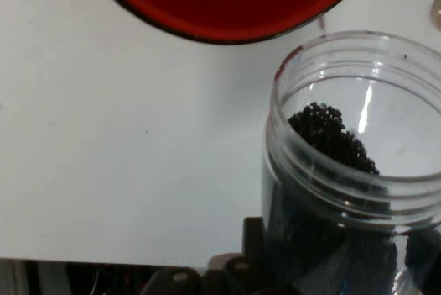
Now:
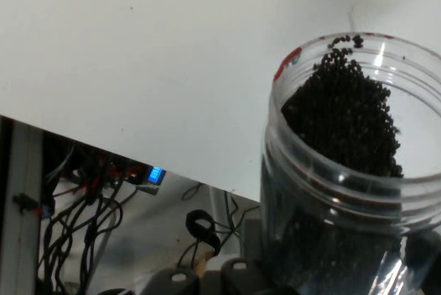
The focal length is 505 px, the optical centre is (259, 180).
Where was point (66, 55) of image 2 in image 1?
[96, 189]
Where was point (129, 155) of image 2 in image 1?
[166, 262]
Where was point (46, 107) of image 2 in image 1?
[85, 241]
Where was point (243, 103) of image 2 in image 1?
[260, 184]
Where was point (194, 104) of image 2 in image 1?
[216, 198]
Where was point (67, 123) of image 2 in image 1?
[106, 250]
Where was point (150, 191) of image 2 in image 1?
hidden
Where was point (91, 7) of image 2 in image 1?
[112, 141]
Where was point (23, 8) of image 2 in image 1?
[52, 160]
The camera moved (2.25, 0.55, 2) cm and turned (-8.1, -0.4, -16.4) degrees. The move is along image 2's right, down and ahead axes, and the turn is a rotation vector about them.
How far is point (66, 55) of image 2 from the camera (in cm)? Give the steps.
In image 1: (96, 189)
Lens distortion: small
Without the rotation = (96, 189) rotated by (8.1, 0.4, 16.4) degrees = (112, 72)
Parallax in x = 112 - 66 = 46 px
Pixels from centre = 112 - 259 = -147 px
Depth = (focal length * move right - pixels from centre * move ahead) / parallax = (505 * 2.25 - (-147) * 2) / 46 = (1136.25 - (-294)) / 46 = 1430.25 / 46 = 31.1 cm
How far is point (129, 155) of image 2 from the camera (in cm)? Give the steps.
In image 1: (166, 262)
Lens distortion: small
Without the rotation = (166, 262) rotated by (8.1, 0.4, 16.4) degrees = (161, 162)
Parallax in x = 161 - 129 = 32 px
Pixels from centre = 161 - 259 = -98 px
Depth = (focal length * move right - pixels from centre * move ahead) / parallax = (505 * 2.25 - (-98) * 2) / 32 = (1136.25 - (-196)) / 32 = 1332.25 / 32 = 41.6 cm
